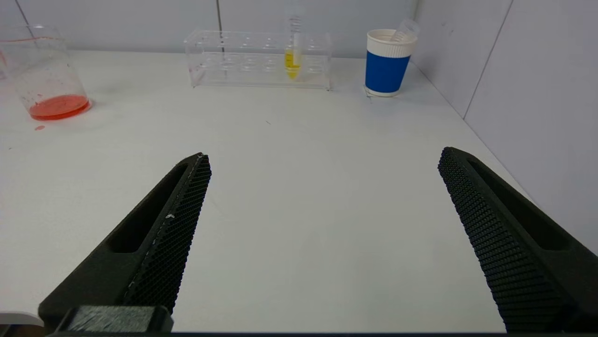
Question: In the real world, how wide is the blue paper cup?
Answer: 63 mm

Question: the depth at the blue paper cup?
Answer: 457 mm

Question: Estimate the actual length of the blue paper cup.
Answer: 111 mm

